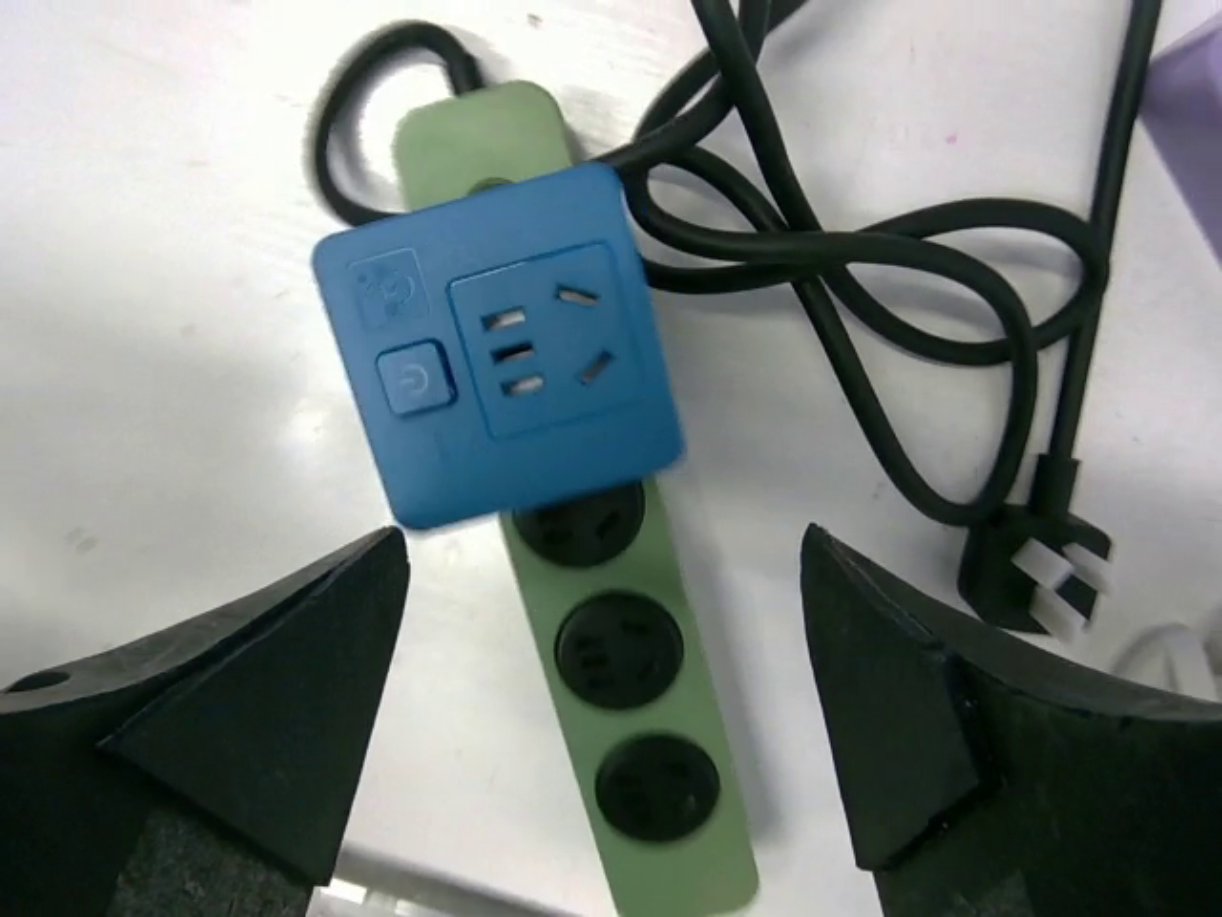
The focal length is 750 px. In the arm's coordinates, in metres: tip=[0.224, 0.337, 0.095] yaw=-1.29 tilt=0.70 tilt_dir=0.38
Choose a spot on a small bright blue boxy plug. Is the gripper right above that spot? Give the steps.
Small bright blue boxy plug: pixel (489, 314)
Spot straight below the gripper: (625, 487)
Error right in the image ≈ -0.019 m
Error up in the image ≈ 0.046 m
Image right, in the arm's axes = (cos(yaw), sin(yaw)) = (cos(-1.29), sin(-1.29)) = (0.277, -0.961)
Image up, in the arm's axes = (-sin(yaw), cos(yaw)) = (0.961, 0.277)
Move = error right × image right + error up × image up = -0.019 × (0.277, -0.961) + 0.046 × (0.961, 0.277) = (0.039, 0.031) m
Target = tip + move = (0.224, 0.337) + (0.039, 0.031) = (0.263, 0.368) m
Distance to move = √(0.039² + 0.031²) = 0.050 m
Lined up (within 0.02 m)? 0.050 ≥ 0.02, so no
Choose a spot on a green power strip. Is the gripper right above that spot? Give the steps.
Green power strip: pixel (652, 755)
Spot straight below the gripper: (625, 487)
Error right in the image ≈ 0.007 m
Error up in the image ≈ -0.081 m
Image right, in the arm's axes = (cos(yaw), sin(yaw)) = (cos(-1.29), sin(-1.29)) = (0.277, -0.961)
Image up, in the arm's axes = (-sin(yaw), cos(yaw)) = (0.961, 0.277)
Move = error right × image right + error up × image up = 0.007 × (0.277, -0.961) + (-0.081) × (0.961, 0.277) = (-0.076, -0.029) m
Target = tip + move = (0.224, 0.337) + (-0.076, -0.029) = (0.148, 0.308) m
Distance to move = √((-0.076)² + (-0.029)²) = 0.081 m
Lined up (within 0.02 m)? 0.081 ≥ 0.02, so no
